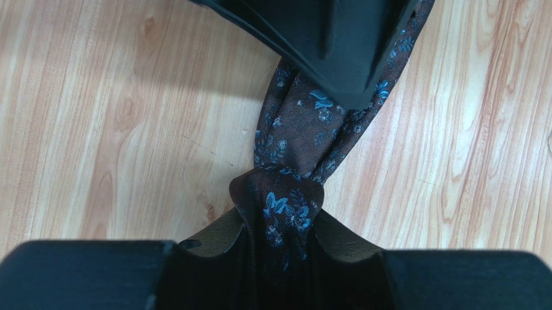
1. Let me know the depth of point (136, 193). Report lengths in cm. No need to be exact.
About 15 cm.
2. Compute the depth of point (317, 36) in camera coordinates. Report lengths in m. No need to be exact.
About 0.10 m.
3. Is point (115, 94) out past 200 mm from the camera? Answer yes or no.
No.
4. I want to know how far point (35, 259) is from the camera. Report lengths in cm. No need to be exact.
About 3 cm.
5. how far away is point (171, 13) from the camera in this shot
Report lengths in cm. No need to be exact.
About 15 cm.
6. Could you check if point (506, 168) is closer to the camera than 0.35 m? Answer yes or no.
Yes.
